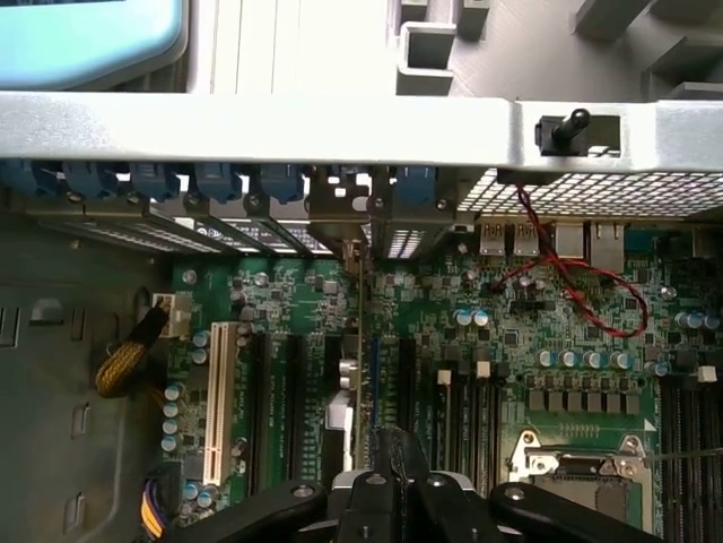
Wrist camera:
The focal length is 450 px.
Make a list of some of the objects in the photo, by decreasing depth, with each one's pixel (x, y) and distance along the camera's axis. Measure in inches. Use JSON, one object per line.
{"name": "light blue plastic container", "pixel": [45, 44], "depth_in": 9.5}
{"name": "green motherboard", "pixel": [494, 387], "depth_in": 9.4}
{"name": "yellow black power cable", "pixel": [154, 523], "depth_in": 8.2}
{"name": "yellow black power cable", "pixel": [111, 379], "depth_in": 7.3}
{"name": "blue plastic clip", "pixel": [157, 181], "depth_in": 5.4}
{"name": "blue plastic clip", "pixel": [90, 180], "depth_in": 5.3}
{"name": "blue plastic clip", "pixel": [26, 177], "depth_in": 5.3}
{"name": "blue plastic clip", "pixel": [220, 182], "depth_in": 5.3}
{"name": "blue plastic clip", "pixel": [285, 183], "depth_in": 5.3}
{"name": "blue plastic clip", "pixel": [415, 186], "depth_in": 5.2}
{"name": "black toggle switch", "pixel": [566, 136], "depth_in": 3.9}

